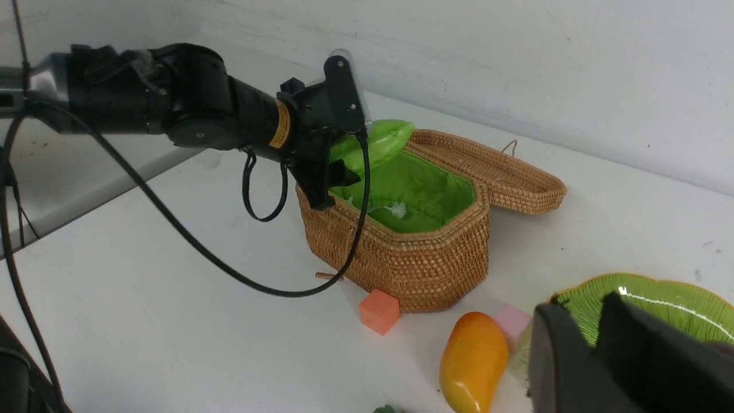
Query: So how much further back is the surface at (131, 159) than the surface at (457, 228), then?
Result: 43.0 centimeters
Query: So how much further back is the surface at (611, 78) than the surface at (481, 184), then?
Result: 14.5 centimeters
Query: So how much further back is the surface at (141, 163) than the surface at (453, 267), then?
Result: 38.8 centimeters
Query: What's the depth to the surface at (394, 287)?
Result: 63.0 centimeters
